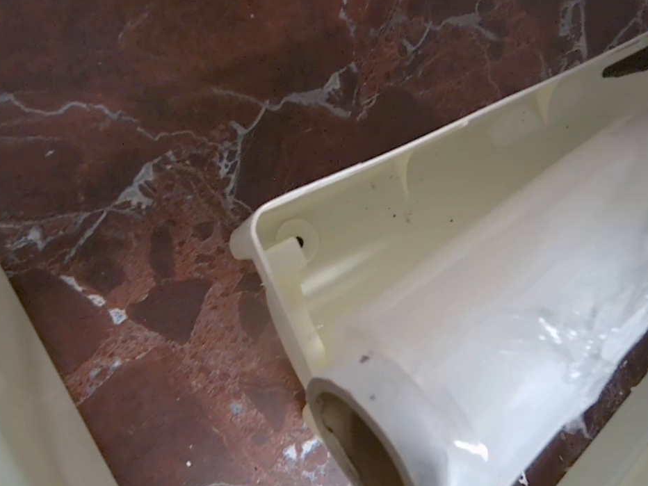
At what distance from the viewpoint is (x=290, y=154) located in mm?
202

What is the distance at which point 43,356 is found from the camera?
0.160 m

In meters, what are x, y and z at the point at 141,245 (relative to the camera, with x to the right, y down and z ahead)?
(-0.072, 0.001, 0.179)

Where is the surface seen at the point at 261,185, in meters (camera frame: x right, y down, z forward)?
(-0.027, -0.022, 0.197)

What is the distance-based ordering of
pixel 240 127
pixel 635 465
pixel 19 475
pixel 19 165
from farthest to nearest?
pixel 635 465, pixel 240 127, pixel 19 165, pixel 19 475

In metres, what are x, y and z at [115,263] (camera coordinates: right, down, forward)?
(-0.081, 0.008, 0.176)

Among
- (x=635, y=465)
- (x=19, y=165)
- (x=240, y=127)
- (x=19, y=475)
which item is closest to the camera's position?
(x=19, y=475)

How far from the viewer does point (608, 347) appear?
5.24 inches

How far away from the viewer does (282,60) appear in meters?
0.203

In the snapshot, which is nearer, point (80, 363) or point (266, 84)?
point (80, 363)

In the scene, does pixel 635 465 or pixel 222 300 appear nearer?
pixel 222 300

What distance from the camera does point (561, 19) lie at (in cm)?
25.6

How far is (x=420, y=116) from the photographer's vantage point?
225 mm

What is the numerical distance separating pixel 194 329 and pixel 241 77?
0.328ft

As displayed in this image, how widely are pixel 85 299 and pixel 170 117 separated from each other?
7.5 cm

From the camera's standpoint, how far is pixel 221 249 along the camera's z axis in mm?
190

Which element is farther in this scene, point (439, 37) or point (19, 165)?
point (439, 37)

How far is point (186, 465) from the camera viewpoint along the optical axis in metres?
0.180

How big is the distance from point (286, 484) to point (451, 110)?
17.6cm

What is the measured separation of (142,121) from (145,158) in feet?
0.046

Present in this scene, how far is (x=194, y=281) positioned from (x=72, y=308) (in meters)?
0.046

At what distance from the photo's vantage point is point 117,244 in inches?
6.94

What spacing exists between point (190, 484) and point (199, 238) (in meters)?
0.092
